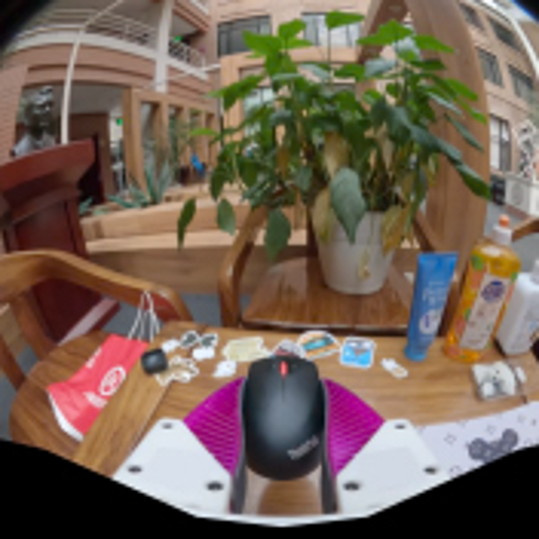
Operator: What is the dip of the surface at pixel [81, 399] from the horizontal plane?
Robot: 26°
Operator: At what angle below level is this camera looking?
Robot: 25°
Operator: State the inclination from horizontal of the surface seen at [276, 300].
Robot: 1°
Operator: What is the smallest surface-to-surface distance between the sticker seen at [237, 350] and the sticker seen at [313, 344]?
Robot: 5 cm
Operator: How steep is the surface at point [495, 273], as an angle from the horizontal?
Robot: 89°
